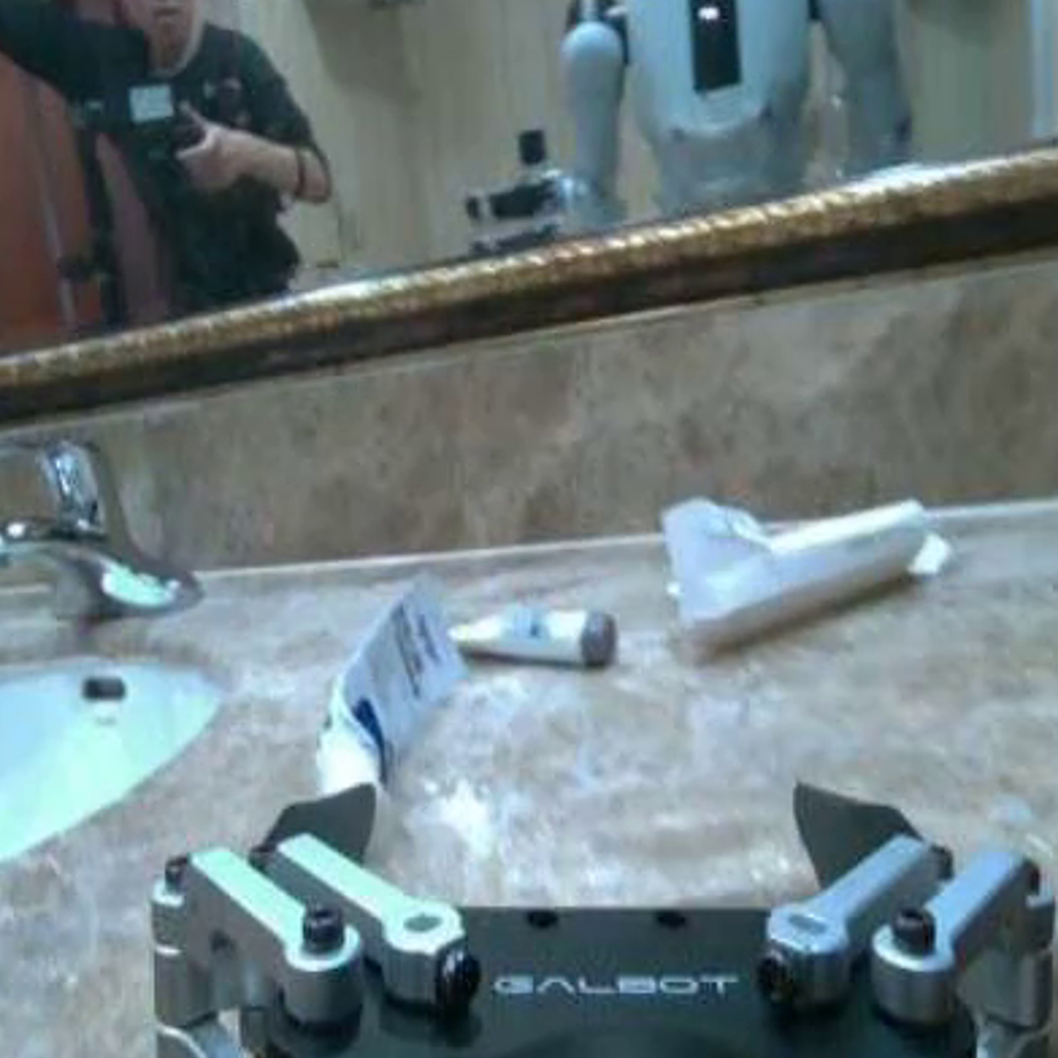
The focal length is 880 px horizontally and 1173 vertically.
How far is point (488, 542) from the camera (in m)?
0.730
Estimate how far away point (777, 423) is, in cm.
64.4
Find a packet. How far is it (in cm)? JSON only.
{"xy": [791, 566], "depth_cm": 48.8}
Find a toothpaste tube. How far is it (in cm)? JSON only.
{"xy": [388, 683], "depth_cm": 45.0}
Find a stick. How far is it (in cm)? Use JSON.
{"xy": [529, 637], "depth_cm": 51.4}
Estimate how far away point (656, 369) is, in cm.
66.4
